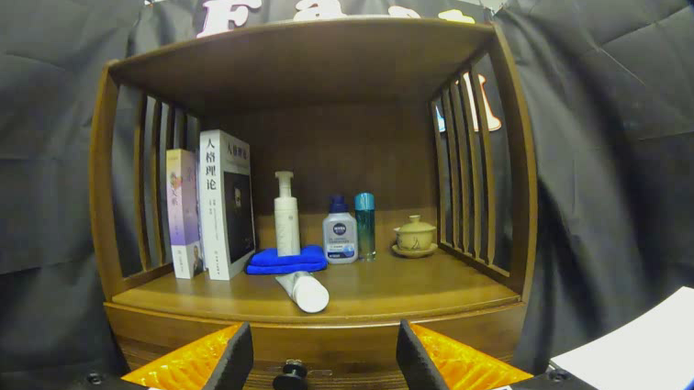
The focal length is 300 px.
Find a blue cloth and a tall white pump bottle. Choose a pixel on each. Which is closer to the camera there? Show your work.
Blue cloth: pixel (267, 263), depth ≈ 48.5 cm
Tall white pump bottle: pixel (287, 234), depth ≈ 54.4 cm
Compare the depths: 48.5 < 54.4
Closer to the camera: blue cloth
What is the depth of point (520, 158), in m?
0.289
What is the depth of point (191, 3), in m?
0.995
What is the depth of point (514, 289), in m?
0.303
